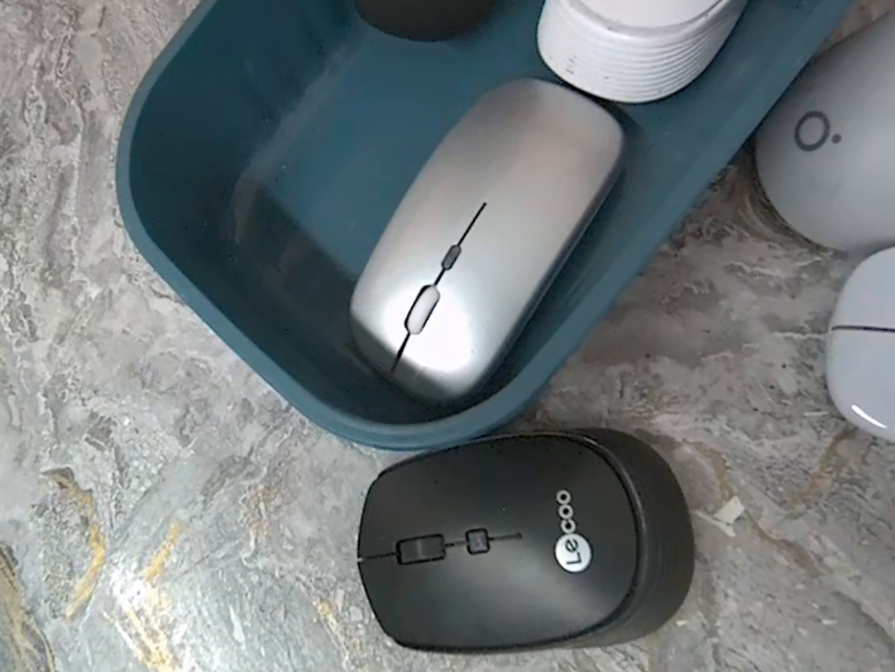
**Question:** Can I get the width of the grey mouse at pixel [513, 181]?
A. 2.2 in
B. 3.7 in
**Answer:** A

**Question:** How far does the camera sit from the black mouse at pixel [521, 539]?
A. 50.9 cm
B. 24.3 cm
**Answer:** B

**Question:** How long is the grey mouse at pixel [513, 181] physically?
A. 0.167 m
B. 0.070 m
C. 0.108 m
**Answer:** C

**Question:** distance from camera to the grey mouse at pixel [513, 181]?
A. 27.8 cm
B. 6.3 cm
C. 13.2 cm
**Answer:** A

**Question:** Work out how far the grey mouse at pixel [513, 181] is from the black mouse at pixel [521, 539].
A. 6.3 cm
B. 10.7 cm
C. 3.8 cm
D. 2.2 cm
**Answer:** B

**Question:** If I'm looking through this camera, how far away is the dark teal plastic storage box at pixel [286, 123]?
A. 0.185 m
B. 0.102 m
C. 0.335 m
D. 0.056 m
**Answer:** C

